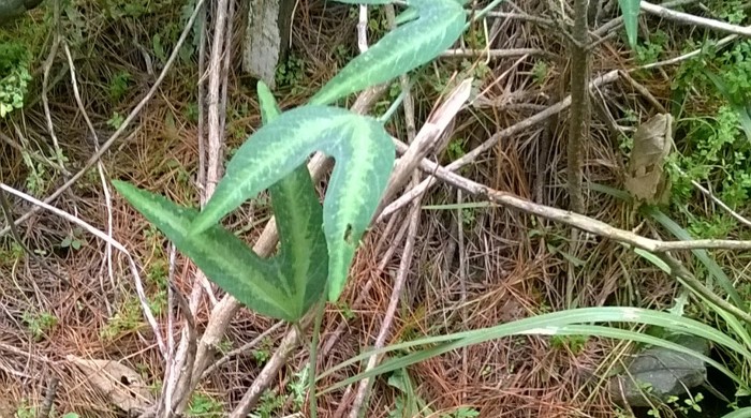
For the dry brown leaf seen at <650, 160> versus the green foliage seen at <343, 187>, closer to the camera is the green foliage.
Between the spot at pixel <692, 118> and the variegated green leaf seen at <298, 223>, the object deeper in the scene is the spot at pixel <692, 118>.
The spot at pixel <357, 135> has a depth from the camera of 46cm.
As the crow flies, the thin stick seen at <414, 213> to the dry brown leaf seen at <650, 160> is 15cm.
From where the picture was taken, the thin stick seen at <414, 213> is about 71cm away.
